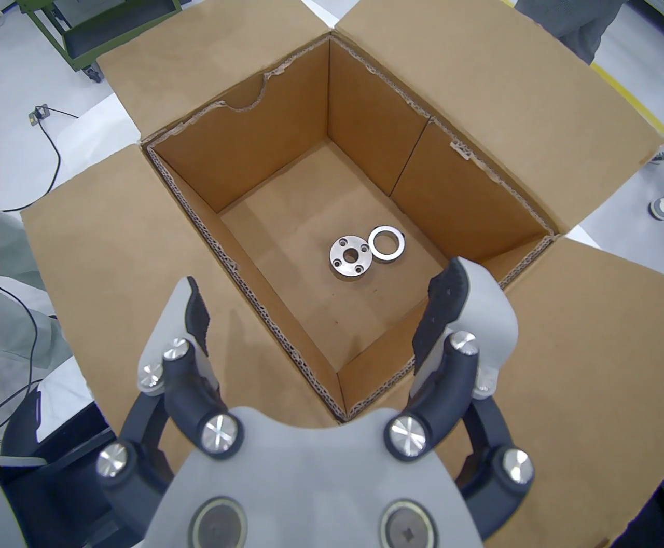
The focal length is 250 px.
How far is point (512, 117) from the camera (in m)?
0.20
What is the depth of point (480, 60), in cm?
20.9
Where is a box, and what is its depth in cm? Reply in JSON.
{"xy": [448, 122], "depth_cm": 21.6}
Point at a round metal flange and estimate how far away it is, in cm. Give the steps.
Position in the image: (351, 257)
Opposite edges: (341, 237), (360, 275)
Size in pixels = √((360 − 341)² + (275 − 237)²) = 42 px
Real size ≈ 5.7 cm
Depth = focal length × real size / size in pixels = 250 × 5.7 / 42 = 33.9 cm
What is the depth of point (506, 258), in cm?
22.5
